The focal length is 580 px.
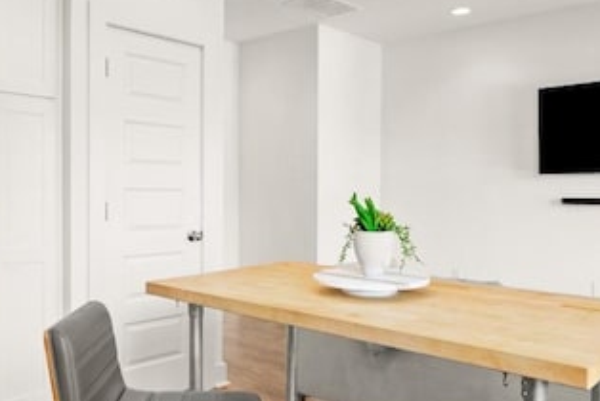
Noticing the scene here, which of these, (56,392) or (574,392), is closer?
(56,392)

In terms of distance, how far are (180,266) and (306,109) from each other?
2528 mm

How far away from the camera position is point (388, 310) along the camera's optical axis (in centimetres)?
138

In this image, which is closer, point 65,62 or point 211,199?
point 65,62

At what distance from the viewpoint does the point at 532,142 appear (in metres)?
5.22

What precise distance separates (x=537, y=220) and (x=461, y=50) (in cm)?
177

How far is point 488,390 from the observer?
219 cm

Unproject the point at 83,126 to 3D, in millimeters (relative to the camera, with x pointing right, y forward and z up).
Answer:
(-1104, 2937, 377)

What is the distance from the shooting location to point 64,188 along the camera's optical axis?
294cm

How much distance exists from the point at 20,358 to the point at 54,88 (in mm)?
1340

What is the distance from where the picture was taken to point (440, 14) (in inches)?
203

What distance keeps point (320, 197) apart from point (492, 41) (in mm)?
2167

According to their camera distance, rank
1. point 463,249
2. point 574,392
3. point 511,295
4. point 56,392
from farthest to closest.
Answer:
point 463,249
point 574,392
point 511,295
point 56,392

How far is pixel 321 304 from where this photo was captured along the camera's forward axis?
4.70 ft

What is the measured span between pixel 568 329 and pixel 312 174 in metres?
4.25

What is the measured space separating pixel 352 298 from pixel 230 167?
4614mm

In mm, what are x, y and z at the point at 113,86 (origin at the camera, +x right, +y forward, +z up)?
(-989, 3059, 606)

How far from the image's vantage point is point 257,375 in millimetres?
3714

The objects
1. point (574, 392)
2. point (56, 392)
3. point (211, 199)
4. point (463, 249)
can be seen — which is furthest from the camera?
point (463, 249)

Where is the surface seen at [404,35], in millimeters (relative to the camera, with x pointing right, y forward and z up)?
(1046, 5849, 1672)

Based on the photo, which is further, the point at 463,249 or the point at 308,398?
the point at 463,249

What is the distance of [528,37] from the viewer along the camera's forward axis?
5208 mm

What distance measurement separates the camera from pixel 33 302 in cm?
287
